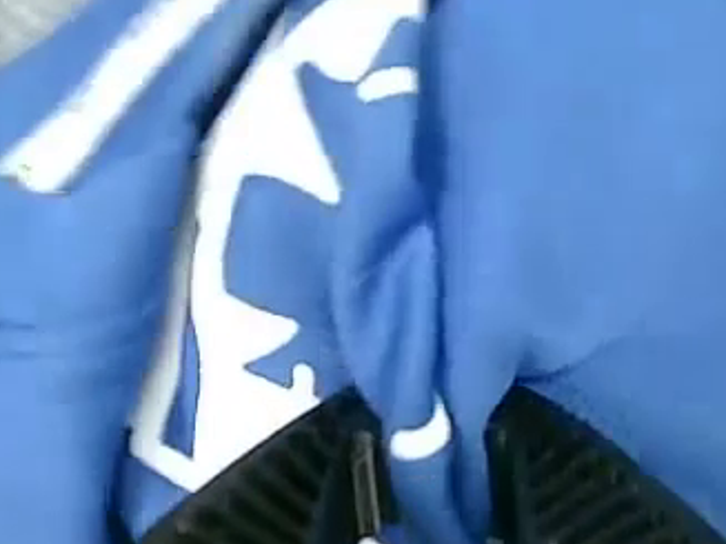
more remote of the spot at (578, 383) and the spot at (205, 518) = The spot at (578, 383)
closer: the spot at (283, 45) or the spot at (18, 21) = The spot at (283, 45)
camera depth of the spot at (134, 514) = 15.5 cm
